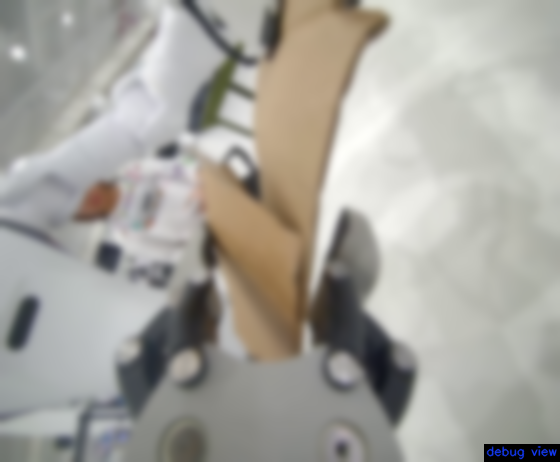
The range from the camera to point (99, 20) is 165.6 in.
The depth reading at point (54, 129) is 156.3 in.
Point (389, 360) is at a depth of 2.5 in.
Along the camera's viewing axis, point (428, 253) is 8.0 in out.
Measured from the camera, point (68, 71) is 157.8 in away.
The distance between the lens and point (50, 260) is 11.9 in.
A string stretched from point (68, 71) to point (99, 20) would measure 57.5 in.
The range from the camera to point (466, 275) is 6.7 in.
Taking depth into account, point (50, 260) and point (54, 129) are 232.5 in apart.
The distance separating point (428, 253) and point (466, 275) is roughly 1.5 in.
